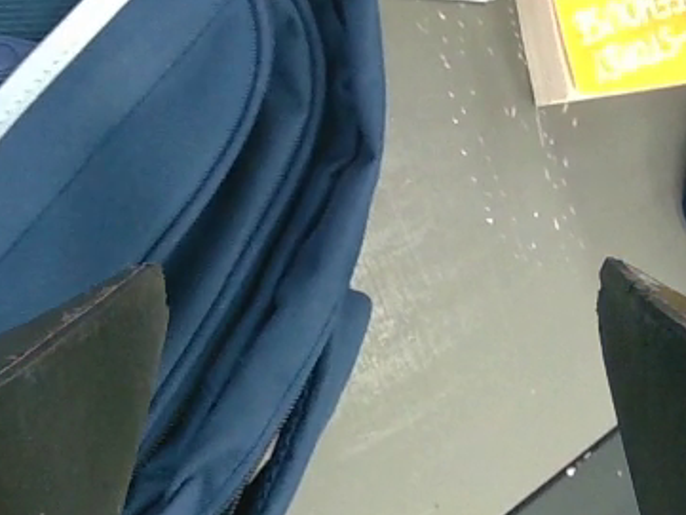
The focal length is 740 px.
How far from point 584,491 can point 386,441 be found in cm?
12.1

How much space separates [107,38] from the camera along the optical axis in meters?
0.208

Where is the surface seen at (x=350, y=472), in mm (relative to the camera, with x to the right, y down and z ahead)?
(4, 95, 340)

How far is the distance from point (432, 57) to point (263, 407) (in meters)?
0.195

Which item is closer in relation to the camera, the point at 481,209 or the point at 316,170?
the point at 316,170

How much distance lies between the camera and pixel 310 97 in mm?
235

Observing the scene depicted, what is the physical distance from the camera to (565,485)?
38.8 centimetres

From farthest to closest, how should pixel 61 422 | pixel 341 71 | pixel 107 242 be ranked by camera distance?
pixel 341 71 > pixel 107 242 > pixel 61 422

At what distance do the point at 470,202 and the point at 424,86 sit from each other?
0.061m

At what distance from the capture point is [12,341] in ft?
0.345

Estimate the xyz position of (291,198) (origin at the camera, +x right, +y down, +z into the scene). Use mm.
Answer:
(-16, -19, 238)

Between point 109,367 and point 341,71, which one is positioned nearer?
point 109,367

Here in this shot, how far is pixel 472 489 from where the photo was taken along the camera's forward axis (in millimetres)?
367

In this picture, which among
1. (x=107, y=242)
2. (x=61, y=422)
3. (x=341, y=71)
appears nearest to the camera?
(x=61, y=422)

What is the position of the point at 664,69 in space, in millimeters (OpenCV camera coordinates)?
(171, -100, 379)

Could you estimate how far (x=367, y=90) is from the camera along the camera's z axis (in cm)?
23.2

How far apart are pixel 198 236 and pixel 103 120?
0.045 meters

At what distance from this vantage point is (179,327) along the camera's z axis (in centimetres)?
22.6

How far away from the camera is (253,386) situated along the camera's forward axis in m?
0.234

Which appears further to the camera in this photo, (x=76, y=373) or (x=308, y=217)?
(x=308, y=217)

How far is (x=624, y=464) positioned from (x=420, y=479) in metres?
0.125

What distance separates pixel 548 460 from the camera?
0.385 m

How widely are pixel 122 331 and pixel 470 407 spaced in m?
0.263
